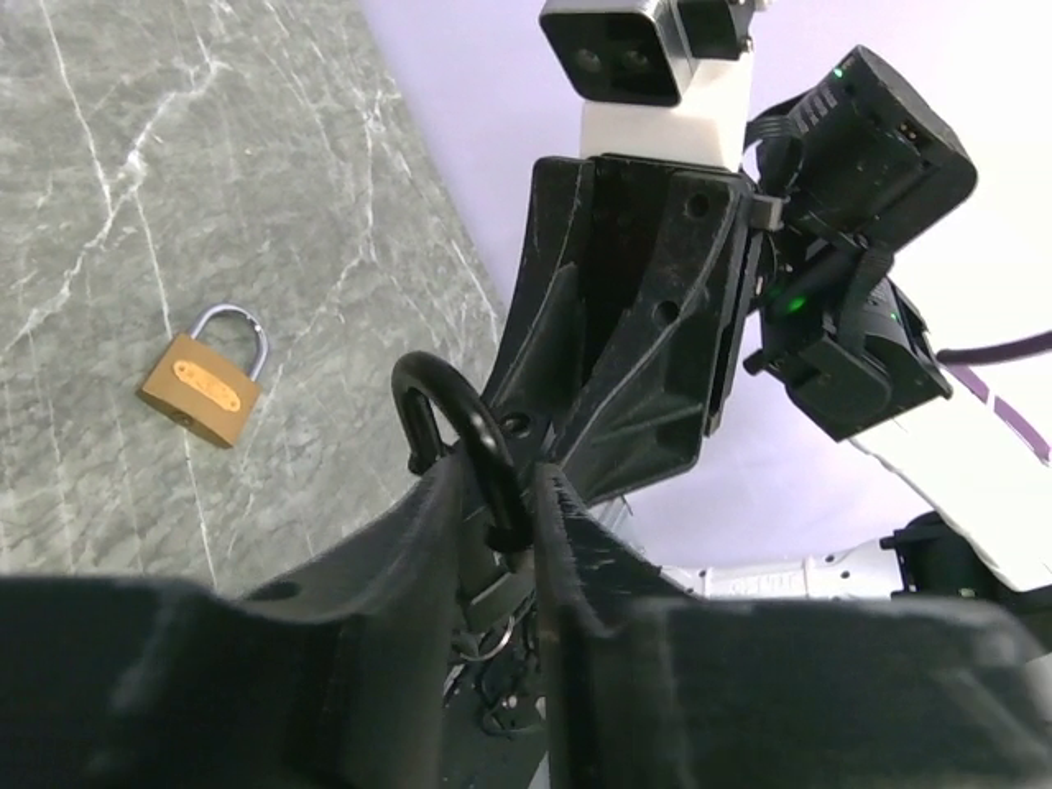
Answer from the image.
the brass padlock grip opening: 6.5 cm
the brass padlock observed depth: 41.3 cm
